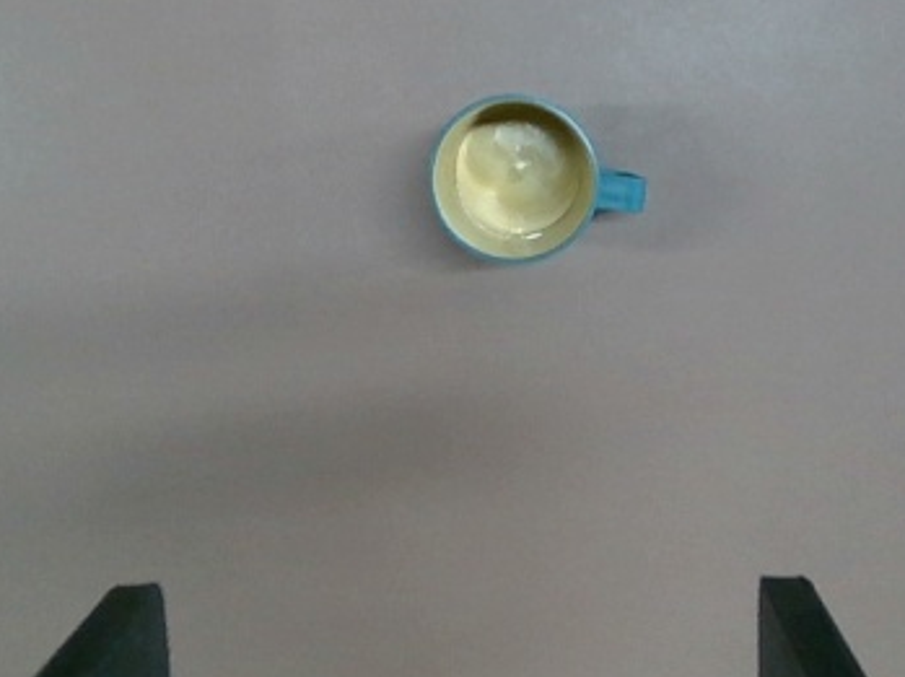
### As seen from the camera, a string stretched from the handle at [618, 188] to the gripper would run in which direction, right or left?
Left

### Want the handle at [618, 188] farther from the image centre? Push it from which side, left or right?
Left

